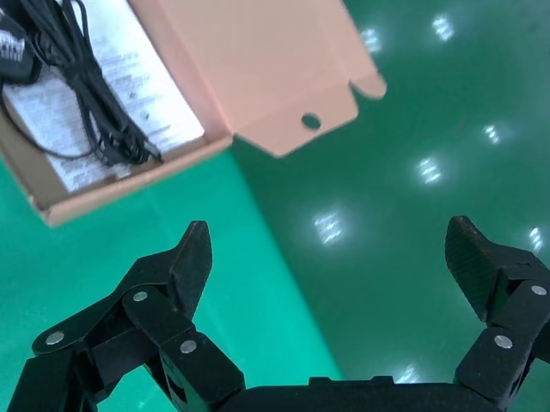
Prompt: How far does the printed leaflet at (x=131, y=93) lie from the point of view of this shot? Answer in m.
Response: Around 0.392 metres.

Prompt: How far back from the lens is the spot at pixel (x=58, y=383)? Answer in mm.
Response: The depth is 78 millimetres.

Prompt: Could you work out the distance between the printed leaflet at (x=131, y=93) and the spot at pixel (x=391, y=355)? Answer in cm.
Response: ~44.6 centimetres

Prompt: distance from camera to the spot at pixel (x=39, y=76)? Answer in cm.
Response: Somewhere near 36.0 centimetres.

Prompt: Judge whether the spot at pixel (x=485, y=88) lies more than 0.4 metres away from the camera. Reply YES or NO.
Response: YES

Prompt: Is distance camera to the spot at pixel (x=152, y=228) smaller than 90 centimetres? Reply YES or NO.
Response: YES

